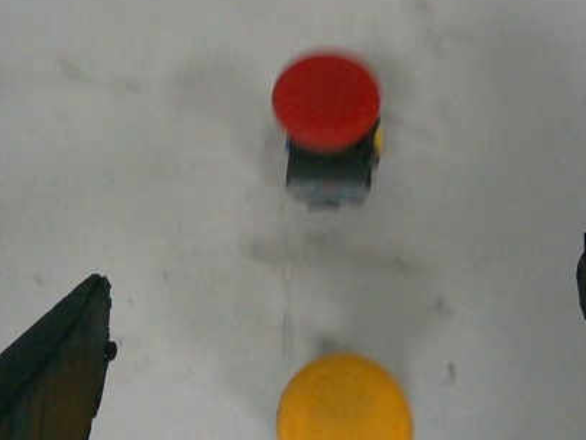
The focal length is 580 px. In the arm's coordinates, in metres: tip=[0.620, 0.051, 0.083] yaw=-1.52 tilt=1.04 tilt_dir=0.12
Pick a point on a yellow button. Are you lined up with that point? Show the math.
Yellow button: at (342, 416)
Going straight down, the gripper lands at: (330, 353)
Gap right in the image ≈ 0.002 m
Gap up in the image ≈ -0.016 m
Image right, in the arm's axes = (cos(yaw), sin(yaw)) = (cos(-1.52), sin(-1.52)) = (0.051, -0.999)
Image up, in the arm's axes = (-sin(yaw), cos(yaw)) = (0.999, 0.051)
Move = gap right × image right + gap up × image up = 0.002 × (0.051, -0.999) + (-0.016) × (0.999, 0.051) = (-0.016, -0.003) m
Goal = tip + move = (0.620, 0.051) + (-0.016, -0.003) = (0.604, 0.048) m
Distance to move = √((-0.016)² + (-0.003)²) = 0.016 m
Lined up (within 0.02 m)? 0.016 < 0.02, so yes
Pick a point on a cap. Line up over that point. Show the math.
Cap: at (326, 96)
Going straight down, the gripper lands at: (330, 353)
Gap right in the image ≈ 0.001 m
Gap up in the image ≈ 0.085 m
Image right, in the arm's axes = (cos(yaw), sin(yaw)) = (cos(-1.52), sin(-1.52)) = (0.051, -0.999)
Image up, in the arm's axes = (-sin(yaw), cos(yaw)) = (0.999, 0.051)
Move = gap right × image right + gap up × image up = 0.001 × (0.051, -0.999) + 0.085 × (0.999, 0.051) = (0.085, 0.003) m
Goal = tip + move = (0.620, 0.051) + (0.085, 0.003) = (0.705, 0.054) m
Distance to move = √(0.085² + 0.003²) = 0.085 m
Lined up before the move (within 0.02 m)? 0.085 ≥ 0.02, so no
